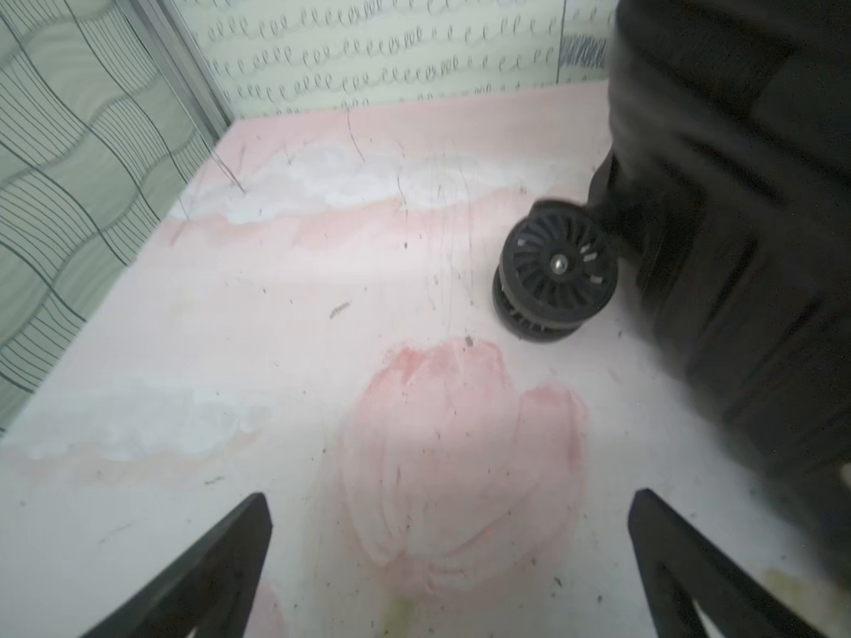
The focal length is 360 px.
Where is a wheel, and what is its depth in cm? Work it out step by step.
Pixel: (555, 279)
Edge pixels: (503, 321), (598, 226)
Size in pixels = sqrt((598 - 503)^2 + (321 - 226)^2) = 134 px
True size: about 6.2 cm
Depth = focal length * true size / size in pixels = 360 * 6.2 / 134 = 16.7 cm
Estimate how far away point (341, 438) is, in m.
0.172
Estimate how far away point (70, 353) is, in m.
0.223
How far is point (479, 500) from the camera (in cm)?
15.0
